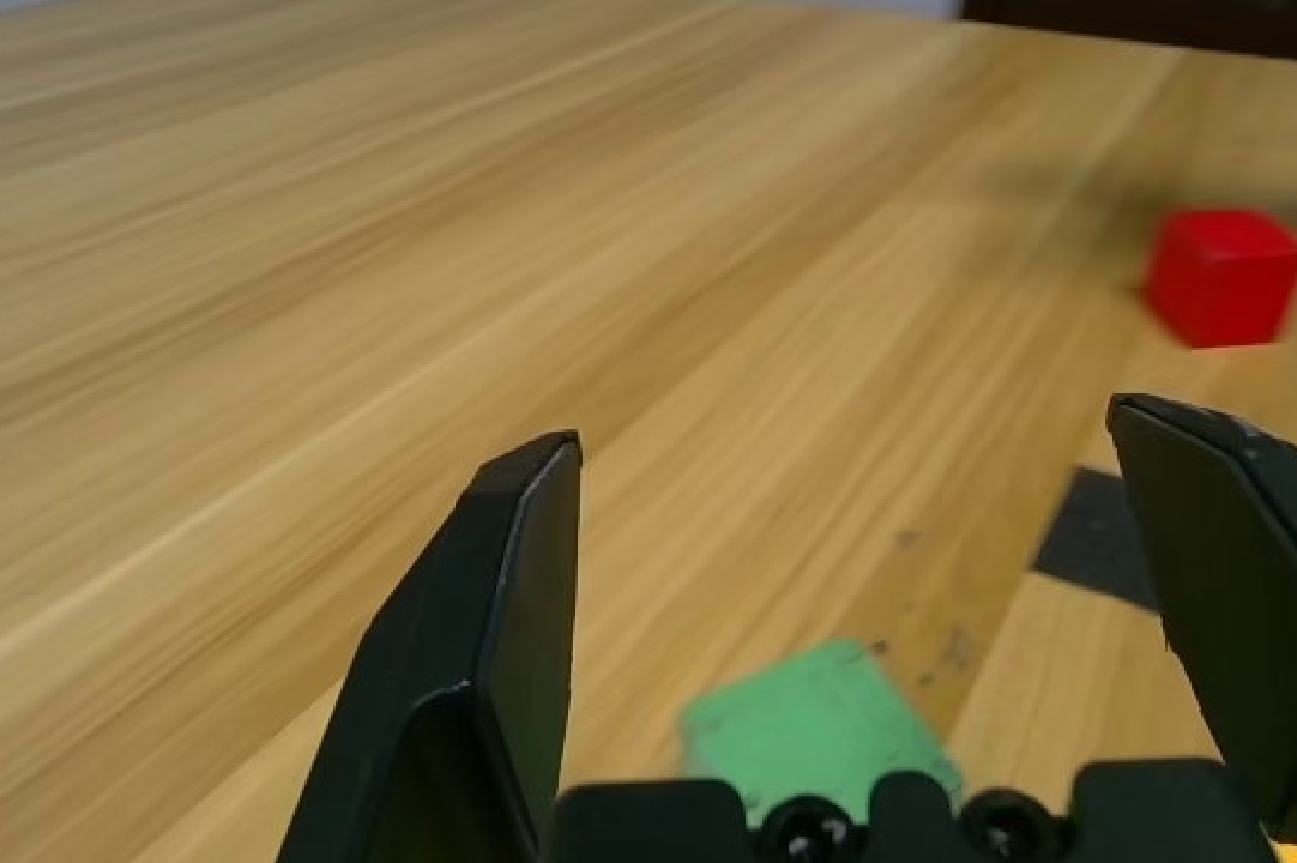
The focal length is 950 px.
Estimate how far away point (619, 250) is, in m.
0.417
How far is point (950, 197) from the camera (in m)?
0.473
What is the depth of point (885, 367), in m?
0.342
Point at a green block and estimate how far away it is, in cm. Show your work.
Location: (813, 729)
Edge pixels: (685, 771), (918, 714)
Span in the image = sqrt((918 - 685)^2 + (771 - 714)^2) = 240 px
Physical span ≈ 5.5 cm
Depth = focal length * physical span / span in the image = 950 * 5.5 / 240 = 21.8 cm
